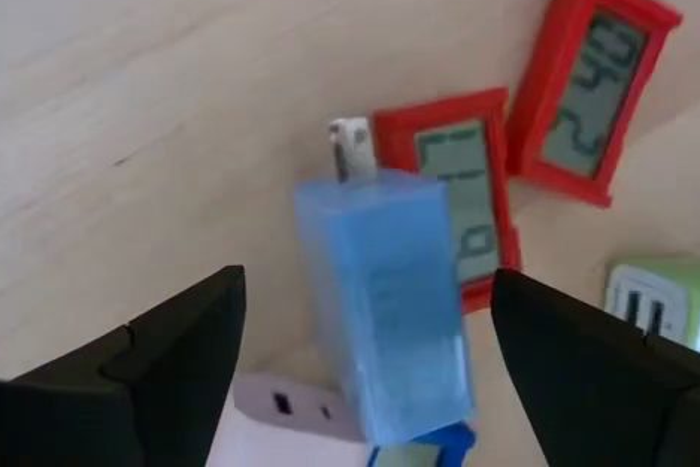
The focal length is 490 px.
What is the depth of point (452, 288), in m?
0.105
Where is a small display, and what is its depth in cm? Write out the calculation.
Position in the image: (608, 58)
Endpoints: (565, 169), (622, 21)
Span in pixels = √((622 - 565)² + (169 - 21)²) = 159 px
Physical span ≈ 4.7 cm
Depth = focal length × physical span / span in pixels = 490 × 4.7 / 159 = 14.5 cm
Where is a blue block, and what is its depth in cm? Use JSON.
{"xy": [372, 223], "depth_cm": 9.8}
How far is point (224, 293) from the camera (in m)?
0.089
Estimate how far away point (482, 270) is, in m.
0.144
